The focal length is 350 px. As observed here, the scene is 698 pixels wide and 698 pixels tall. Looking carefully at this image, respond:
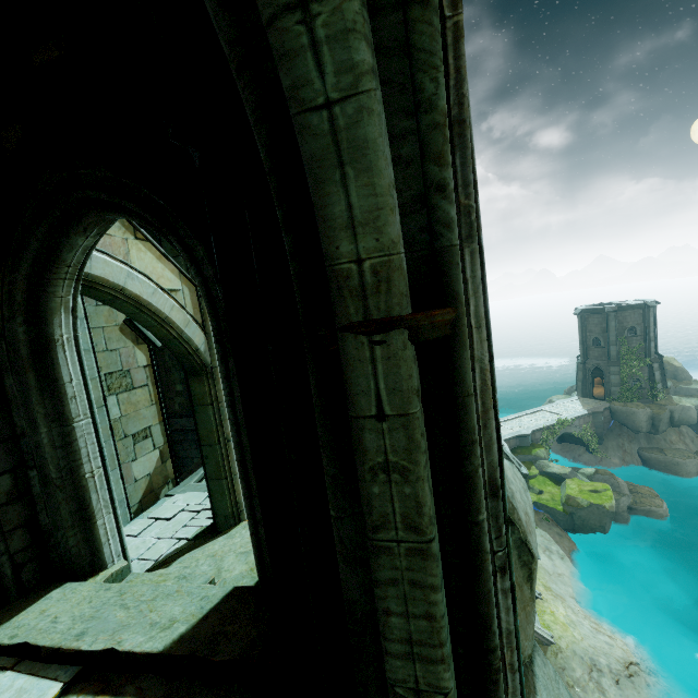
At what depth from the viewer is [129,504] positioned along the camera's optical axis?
10.2m

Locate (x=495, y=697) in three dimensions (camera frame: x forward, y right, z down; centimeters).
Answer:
(162, 68, 162)

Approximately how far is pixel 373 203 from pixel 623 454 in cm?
4316

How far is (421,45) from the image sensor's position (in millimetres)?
1125

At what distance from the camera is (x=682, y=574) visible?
2353 cm

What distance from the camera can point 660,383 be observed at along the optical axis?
34719 mm

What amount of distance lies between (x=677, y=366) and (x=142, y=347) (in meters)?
49.9

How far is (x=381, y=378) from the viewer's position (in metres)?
1.38

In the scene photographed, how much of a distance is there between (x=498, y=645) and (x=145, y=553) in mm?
9527

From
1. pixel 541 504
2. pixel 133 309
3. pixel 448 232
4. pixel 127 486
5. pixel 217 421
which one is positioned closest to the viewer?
pixel 448 232

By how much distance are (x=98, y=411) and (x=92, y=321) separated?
2.54 m

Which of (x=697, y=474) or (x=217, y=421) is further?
(x=697, y=474)

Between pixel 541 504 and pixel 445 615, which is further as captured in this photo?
pixel 541 504

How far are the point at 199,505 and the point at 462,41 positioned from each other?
11.8 metres

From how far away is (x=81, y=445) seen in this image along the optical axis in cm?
467

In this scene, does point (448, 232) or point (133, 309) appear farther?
point (133, 309)

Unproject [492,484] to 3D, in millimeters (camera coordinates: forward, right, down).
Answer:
(1744, 717, 679)

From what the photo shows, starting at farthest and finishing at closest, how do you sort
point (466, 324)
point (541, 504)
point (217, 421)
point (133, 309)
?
point (541, 504)
point (217, 421)
point (133, 309)
point (466, 324)

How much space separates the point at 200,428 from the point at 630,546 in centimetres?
3107

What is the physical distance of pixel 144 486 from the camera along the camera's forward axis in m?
10.9

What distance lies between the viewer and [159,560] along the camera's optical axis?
812 cm

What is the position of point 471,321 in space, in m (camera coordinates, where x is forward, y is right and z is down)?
(1.65, 0.58, -0.13)

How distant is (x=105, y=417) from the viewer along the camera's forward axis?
32.2 feet
